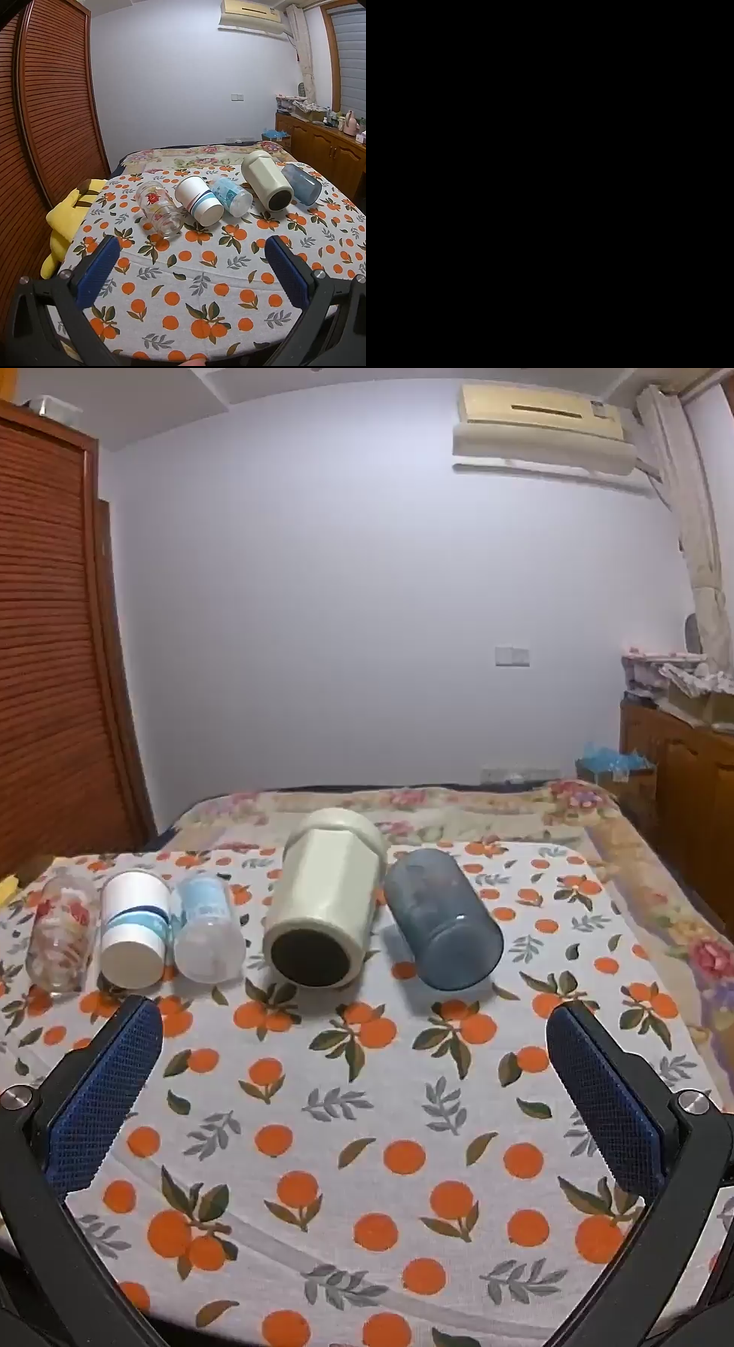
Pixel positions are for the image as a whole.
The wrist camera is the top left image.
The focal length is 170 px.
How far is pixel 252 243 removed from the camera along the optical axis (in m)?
0.261

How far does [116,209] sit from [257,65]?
2378mm

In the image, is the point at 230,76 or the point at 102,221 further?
the point at 230,76

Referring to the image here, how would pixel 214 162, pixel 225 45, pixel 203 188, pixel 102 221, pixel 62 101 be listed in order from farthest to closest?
1. pixel 225 45
2. pixel 214 162
3. pixel 62 101
4. pixel 102 221
5. pixel 203 188

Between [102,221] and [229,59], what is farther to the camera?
[229,59]

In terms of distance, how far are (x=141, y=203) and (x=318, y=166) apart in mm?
1786

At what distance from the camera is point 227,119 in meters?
2.133

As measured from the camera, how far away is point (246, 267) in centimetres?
22.2

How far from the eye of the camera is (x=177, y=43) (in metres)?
1.605

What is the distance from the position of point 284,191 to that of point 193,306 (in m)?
0.253

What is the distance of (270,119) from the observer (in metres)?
2.115

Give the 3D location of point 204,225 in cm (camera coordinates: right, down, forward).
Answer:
(3.9, 7.7, 30.3)

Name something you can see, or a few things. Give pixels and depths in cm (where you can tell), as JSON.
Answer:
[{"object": "orange-print tablecloth", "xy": [195, 281], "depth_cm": 21.3}, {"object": "cream faceted cup", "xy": [266, 180], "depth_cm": 31.2}, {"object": "blue translucent cup", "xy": [302, 180], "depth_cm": 31.9}, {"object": "wooden louvred wardrobe", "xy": [40, 113]}, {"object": "yellow plush toy", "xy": [68, 214], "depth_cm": 48.0}]

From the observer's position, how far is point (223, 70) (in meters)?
1.799

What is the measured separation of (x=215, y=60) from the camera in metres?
1.730

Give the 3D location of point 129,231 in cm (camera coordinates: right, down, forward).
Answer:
(-10.3, 9.3, 31.4)

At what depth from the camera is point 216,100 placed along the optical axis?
200.5 cm

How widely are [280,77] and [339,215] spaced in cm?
237.1
